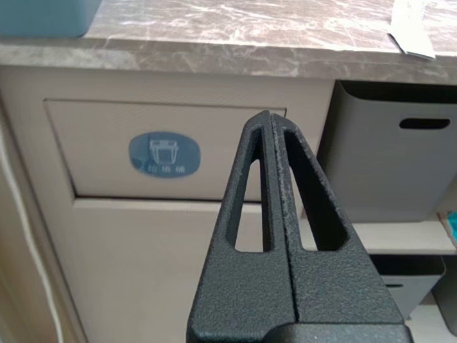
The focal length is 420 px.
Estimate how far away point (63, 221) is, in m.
0.683
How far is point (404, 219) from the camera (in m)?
0.815
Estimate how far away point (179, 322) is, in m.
0.916
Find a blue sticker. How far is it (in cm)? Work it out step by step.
Pixel: (164, 153)
Endpoints: (129, 155), (199, 155)
Size in pixels = 199 - 129 = 70 px
True size ≈ 9.9 cm
Distance = focal length · true size / size in pixels = 420 · 9.9 / 70 = 59.4 cm
